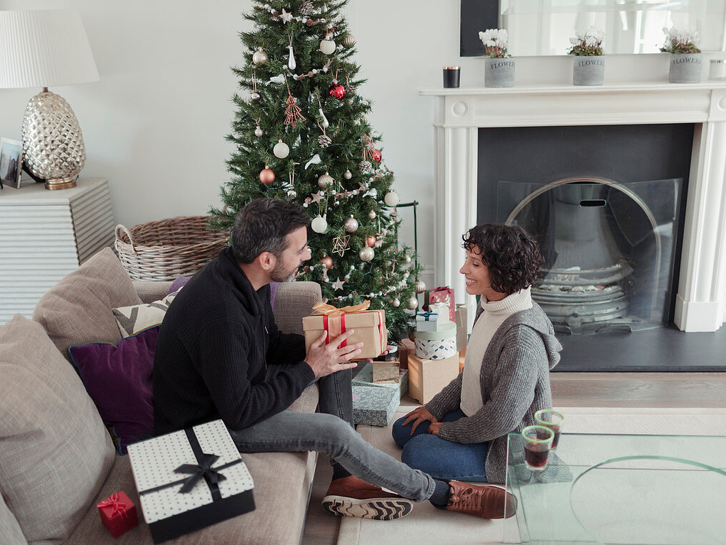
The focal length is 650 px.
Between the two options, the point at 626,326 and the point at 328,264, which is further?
the point at 626,326

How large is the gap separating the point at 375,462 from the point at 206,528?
543 millimetres

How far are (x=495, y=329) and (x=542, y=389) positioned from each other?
8.6 inches

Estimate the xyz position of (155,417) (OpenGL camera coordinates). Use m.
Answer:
(-0.56, -0.39, -1.77)

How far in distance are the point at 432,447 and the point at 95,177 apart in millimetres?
2324

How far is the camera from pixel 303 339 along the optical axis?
2104mm

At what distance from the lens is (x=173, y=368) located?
1695 millimetres

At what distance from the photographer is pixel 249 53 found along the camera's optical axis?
98.1 inches

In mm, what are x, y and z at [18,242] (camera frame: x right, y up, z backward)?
(-1597, 137, -3018)

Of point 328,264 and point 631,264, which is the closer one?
point 328,264

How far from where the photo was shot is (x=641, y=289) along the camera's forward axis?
10.9 ft

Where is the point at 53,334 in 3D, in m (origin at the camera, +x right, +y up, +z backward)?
(-0.83, -0.17, -1.75)

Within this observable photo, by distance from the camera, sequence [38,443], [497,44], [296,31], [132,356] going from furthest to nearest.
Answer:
[497,44] → [296,31] → [132,356] → [38,443]

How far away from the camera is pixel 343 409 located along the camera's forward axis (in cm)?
215

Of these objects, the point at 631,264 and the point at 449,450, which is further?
the point at 631,264

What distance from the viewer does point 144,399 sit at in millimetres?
1785

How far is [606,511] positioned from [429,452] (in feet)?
1.91

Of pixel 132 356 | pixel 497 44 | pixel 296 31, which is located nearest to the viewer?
pixel 132 356

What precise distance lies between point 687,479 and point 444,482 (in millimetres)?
670

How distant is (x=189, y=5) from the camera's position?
3.10m

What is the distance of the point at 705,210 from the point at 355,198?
171 centimetres

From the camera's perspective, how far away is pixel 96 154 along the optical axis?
3.33m

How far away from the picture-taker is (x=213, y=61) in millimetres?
3171
